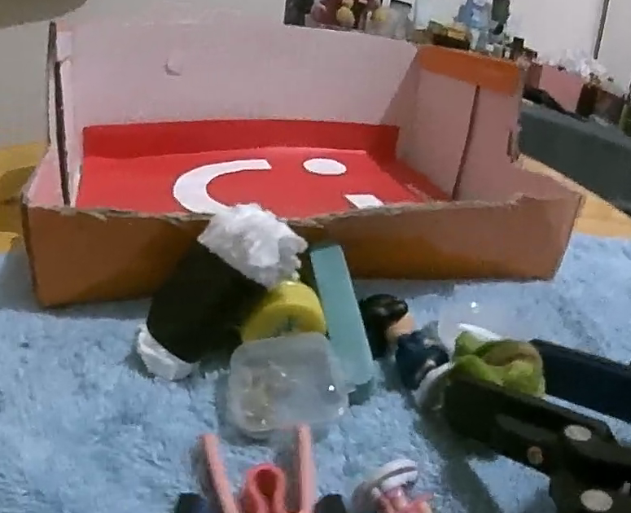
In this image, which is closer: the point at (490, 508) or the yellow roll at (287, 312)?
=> the point at (490, 508)
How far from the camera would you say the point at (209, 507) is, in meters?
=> 0.116 meters
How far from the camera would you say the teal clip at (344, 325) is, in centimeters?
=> 17.2 centimeters
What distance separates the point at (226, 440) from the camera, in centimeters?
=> 13.9 centimeters
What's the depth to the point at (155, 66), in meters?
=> 0.346 meters
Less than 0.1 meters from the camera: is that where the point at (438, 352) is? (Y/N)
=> N
